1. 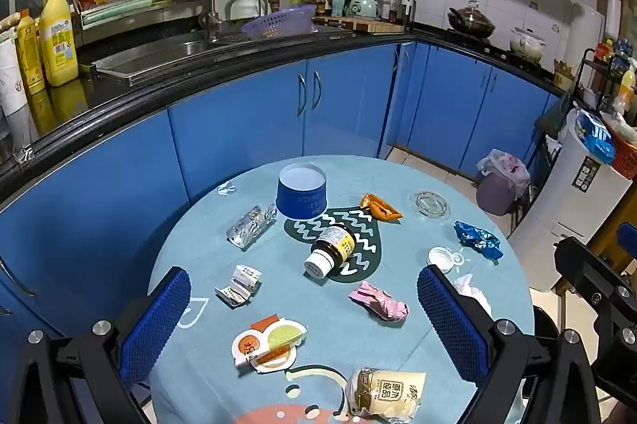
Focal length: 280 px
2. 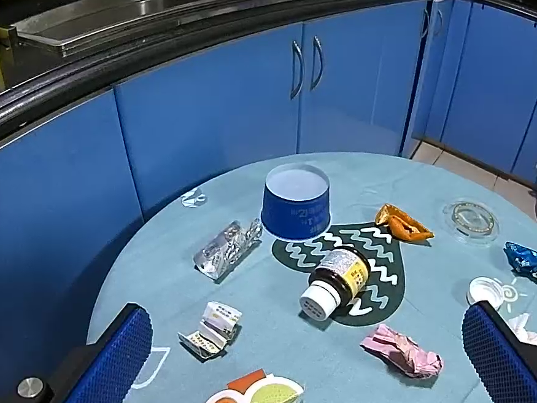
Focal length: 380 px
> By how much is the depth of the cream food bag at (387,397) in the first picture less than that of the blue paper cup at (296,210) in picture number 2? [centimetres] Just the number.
20.5
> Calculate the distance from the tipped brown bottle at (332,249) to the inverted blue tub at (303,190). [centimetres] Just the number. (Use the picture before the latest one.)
10.2
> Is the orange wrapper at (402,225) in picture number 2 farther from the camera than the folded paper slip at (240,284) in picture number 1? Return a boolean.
True
